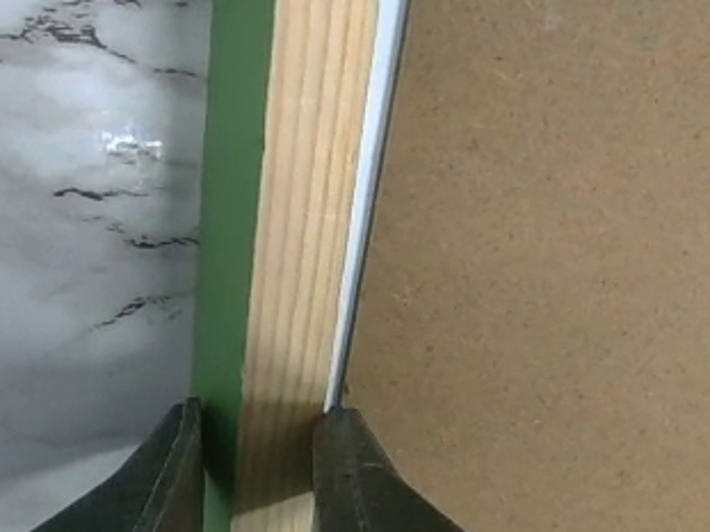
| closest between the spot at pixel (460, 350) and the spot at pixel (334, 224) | the spot at pixel (334, 224) |
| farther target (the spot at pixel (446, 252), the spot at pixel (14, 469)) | the spot at pixel (446, 252) |
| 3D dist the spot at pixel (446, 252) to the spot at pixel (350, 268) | 19 mm |
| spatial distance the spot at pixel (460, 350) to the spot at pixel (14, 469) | 85 mm |
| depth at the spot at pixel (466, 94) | 153 mm |
